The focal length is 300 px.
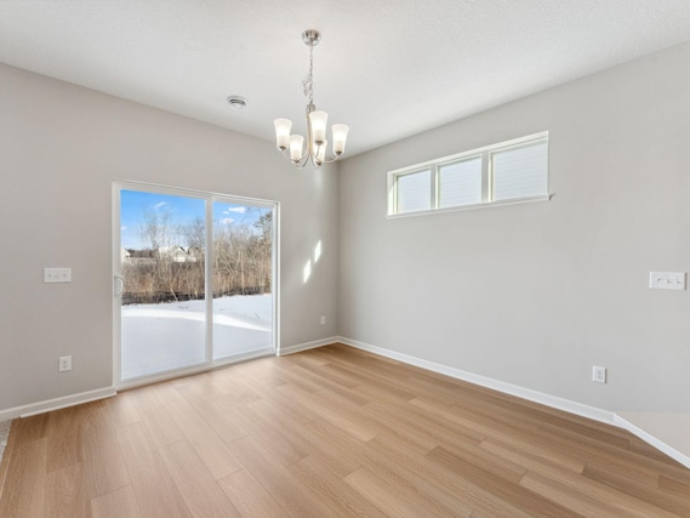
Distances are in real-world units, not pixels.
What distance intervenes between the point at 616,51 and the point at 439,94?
127 cm

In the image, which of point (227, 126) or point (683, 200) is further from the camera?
point (227, 126)

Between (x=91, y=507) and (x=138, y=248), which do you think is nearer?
(x=91, y=507)

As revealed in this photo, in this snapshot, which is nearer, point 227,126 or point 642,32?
point 642,32

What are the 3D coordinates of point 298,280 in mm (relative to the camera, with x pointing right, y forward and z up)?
(-690, 4393, -320)

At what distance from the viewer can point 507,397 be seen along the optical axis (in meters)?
3.00

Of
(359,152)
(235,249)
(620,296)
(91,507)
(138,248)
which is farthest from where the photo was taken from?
(359,152)

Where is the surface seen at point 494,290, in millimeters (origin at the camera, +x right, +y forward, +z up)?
(1535, 3202, -328)

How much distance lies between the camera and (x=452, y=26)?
6.77 feet

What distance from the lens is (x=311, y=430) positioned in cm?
235

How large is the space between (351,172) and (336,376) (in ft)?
9.66

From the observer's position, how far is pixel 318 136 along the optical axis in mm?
2043

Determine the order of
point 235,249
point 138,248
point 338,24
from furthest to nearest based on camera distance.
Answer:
point 235,249
point 138,248
point 338,24

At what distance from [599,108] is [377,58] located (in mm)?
1898

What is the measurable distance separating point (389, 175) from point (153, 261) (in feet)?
10.1

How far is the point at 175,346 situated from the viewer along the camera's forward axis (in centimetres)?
333

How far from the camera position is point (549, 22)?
6.72ft

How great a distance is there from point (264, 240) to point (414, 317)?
2233 millimetres

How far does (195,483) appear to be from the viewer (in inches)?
69.2

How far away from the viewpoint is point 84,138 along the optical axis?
2691 mm

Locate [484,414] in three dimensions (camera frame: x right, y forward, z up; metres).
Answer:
(1.19, 2.66, -1.34)

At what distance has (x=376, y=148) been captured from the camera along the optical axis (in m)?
4.33

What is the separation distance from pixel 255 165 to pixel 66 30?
6.75 feet
